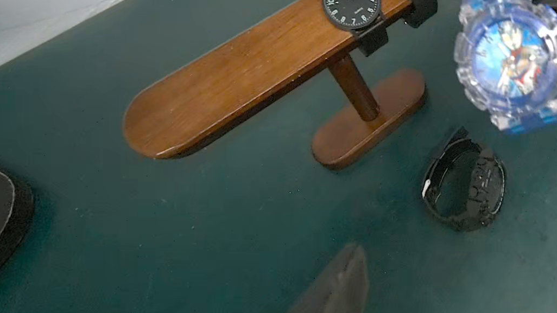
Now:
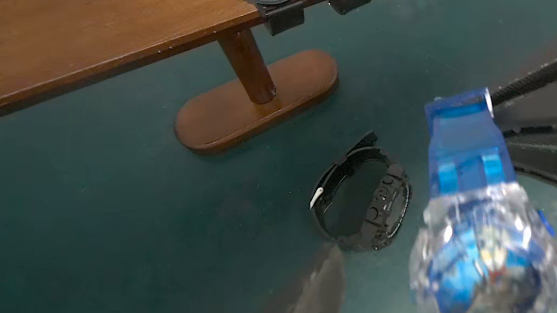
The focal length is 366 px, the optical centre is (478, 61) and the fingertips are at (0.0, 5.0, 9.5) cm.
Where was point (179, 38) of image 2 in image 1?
[304, 67]
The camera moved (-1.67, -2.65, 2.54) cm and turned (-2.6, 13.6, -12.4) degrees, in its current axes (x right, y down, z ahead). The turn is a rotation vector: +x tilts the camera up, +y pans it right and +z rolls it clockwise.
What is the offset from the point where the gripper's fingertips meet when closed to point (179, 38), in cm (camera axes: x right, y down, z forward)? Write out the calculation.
Match in image 1: (304, 67)
Lens distortion: small
Without the rotation = (304, 67) rotated by (2.6, -13.6, 12.4) degrees = (187, -4)
Shift in y = -4 - 38 = -42 px
Pixels from centre = -4 - 61 = -65 px
Depth = (focal length * move down - pixels from centre * move ahead) / shift = (366 * (-2.65) - (-65) * 2.54) / (-42) = (-969.9 - (-165.1)) / (-42) = -804.8 / (-42) = 19.2 cm
Right of the camera = (x - centre x) * depth / focal length = (179 - 478) * 19.2 / 366 = -15.7 cm
Down from the camera = (y - centre y) * depth / focal length = (38 - 61) * 19.2 / 366 = -1.2 cm
Offset = (right, down, depth) - fingertips = (-15.7, -1.2, 19.2) - (0.0, 5.0, 9.5) = (-15.7, -6.2, 9.7) cm
Between the fingers? no
